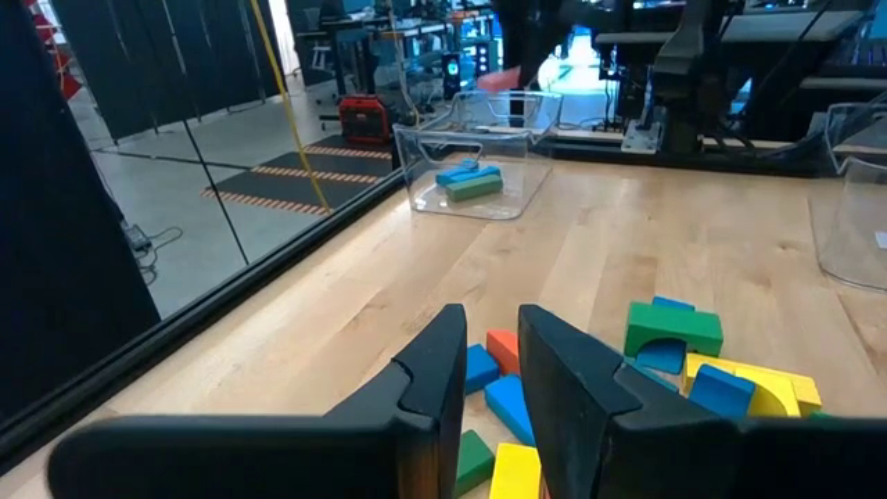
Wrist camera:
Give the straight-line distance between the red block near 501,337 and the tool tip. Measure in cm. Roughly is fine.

21

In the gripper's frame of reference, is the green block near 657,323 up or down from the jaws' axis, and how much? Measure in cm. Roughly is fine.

down by 10

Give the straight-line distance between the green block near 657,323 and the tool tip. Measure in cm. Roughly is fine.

24

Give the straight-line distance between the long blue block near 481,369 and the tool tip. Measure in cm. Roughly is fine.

20

